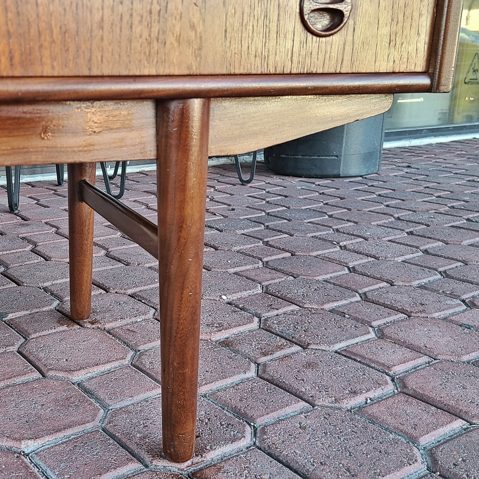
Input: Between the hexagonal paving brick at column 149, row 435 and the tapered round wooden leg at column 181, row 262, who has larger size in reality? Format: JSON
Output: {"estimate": "tapered round wooden leg"}
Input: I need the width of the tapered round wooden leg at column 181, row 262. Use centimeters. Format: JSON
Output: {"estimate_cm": 3.8}
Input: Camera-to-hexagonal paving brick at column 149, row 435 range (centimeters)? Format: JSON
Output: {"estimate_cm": 99.6}
